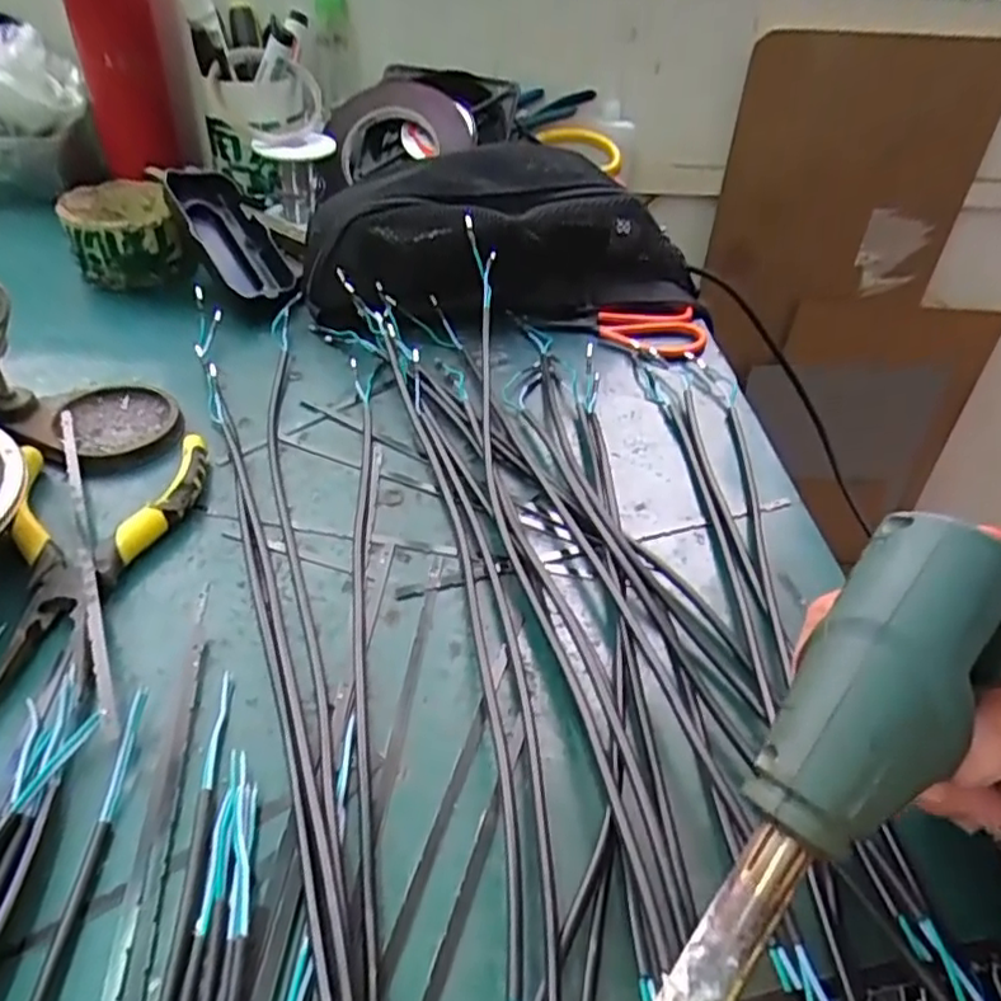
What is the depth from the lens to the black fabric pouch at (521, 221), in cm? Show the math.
Edge pixels: (306, 273), (684, 255)
True size across the view ~ 25.6 cm
Size in pixels = sqrt((684 - 306)**2 + (273 - 255)**2) = 378 px
Focal length ~ 740 px
Depth = focal length * true size / size in pixels = 740 * 25.6 / 378 = 50.1 cm
